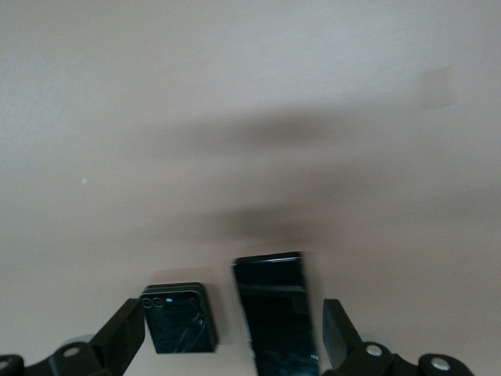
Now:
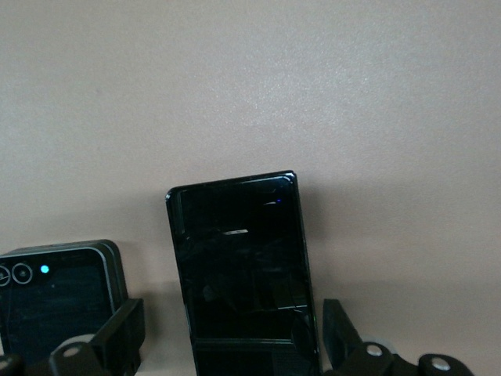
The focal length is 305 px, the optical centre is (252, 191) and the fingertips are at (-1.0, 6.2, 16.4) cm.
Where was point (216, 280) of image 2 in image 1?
[261, 307]
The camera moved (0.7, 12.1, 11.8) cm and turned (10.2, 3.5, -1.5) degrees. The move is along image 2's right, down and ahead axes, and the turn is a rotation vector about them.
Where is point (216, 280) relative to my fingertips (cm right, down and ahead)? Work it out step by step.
Same point in image 1: (261, 307)
Lens distortion: small
Corrected for the turn = (261, 307) rotated by (-10.2, -3.5, 1.5) degrees = (238, 374)
Parallax in y = 374 - 280 = 94 px
Pixels from centre = 374 - 191 = 183 px
Depth = (focal length * move down - pixels from centre * move ahead) / parallax = (305 * 12.1 - 183 * 11.8) / 94 = (3690.5 - 2159.4) / 94 = 1531.1 / 94 = 16.3 cm
Right of the camera = (x - centre x) * depth / focal length = (216 - 252) * 16.3 / 305 = -1.9 cm
Down from the camera = (y - centre y) * depth / focal length = (280 - 191) * 16.3 / 305 = 4.8 cm
Offset = (right, down, depth) - fingertips = (-1.9, 4.8, 16.3) - (-1.0, 6.2, 16.4) = (-0.9, -1.4, -0.1) cm
Between the fingers? maybe
